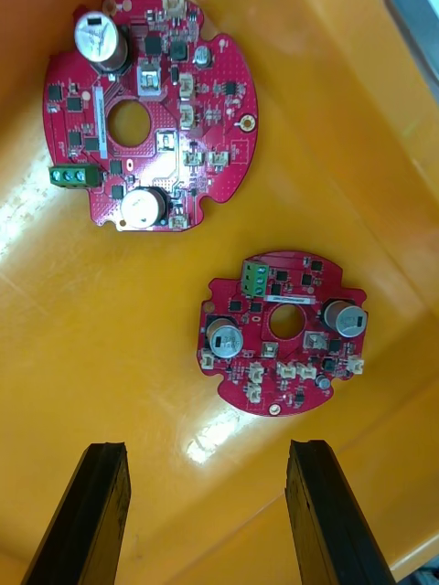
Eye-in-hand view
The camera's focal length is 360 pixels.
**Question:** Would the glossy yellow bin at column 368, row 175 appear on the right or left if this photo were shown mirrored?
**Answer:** left

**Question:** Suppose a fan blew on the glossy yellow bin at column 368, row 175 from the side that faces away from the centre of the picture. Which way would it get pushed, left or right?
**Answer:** left

